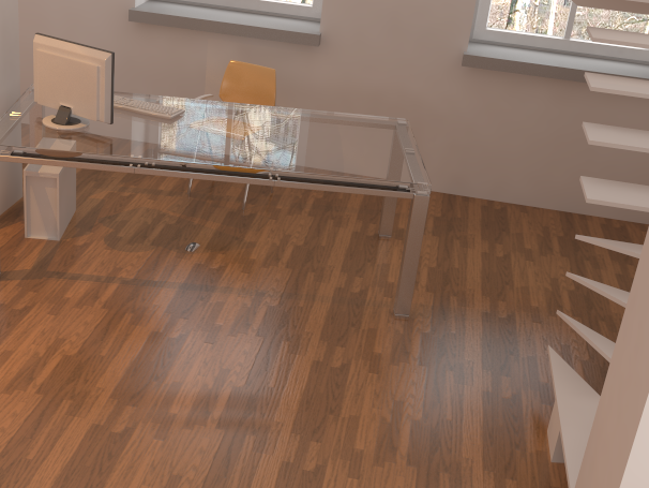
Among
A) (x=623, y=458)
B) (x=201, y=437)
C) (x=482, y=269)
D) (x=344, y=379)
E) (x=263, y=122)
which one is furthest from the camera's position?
(x=482, y=269)

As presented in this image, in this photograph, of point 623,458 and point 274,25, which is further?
point 274,25

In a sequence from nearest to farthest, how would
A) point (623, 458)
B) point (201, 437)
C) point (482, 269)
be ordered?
point (623, 458) < point (201, 437) < point (482, 269)

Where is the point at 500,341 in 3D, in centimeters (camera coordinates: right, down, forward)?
(90, 50, 490)

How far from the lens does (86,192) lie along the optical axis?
6.05 metres

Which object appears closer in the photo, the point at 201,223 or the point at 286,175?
the point at 286,175

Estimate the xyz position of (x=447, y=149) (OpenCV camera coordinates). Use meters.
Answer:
(0.85, -0.65, 6.64)

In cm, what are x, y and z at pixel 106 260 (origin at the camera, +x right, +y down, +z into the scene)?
(-121, 9, 522)

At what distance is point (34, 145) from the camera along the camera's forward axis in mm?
4604

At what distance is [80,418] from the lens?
12.7ft

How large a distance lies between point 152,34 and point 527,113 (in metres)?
2.63

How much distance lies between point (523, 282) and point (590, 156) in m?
1.40

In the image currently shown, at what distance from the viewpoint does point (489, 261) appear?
19.0 ft

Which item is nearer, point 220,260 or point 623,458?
point 623,458

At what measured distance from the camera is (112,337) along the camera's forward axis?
14.7 ft

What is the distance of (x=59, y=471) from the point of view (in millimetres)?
3566

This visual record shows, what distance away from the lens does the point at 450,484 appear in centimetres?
379

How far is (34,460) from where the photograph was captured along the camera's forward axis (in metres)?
3.61

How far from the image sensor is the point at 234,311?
15.9ft

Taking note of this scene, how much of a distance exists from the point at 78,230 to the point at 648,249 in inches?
138

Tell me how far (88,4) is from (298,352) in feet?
11.0

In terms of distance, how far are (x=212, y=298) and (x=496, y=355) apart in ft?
4.84

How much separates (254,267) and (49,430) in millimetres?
1827
